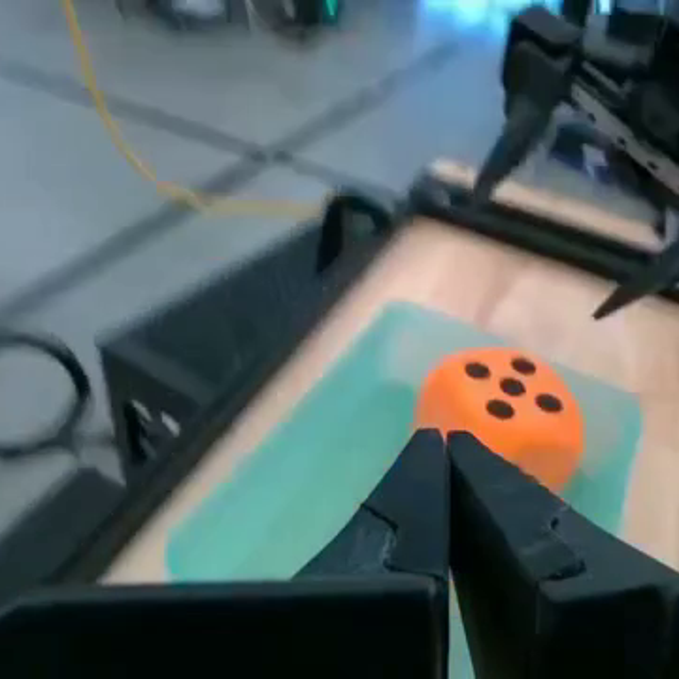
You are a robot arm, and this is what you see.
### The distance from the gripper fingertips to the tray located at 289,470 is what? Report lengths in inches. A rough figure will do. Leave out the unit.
10

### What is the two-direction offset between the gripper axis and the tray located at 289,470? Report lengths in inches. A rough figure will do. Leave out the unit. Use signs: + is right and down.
[-3, 5]

